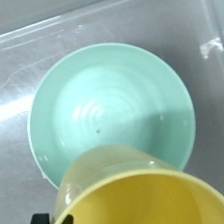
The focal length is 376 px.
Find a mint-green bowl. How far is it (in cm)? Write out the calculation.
Position in the image: (105, 108)
Edge pixels: (28, 122), (191, 99)
Span in the image = sqrt((191 - 28)^2 + (122 - 99)^2) = 165 px
Physical span ≈ 12.7 cm
Distance from the camera = focal length * physical span / span in the image = 376 * 12.7 / 165 = 28.9 cm
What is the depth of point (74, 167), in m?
0.206
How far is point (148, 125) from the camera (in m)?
0.311
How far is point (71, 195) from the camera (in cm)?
14.4
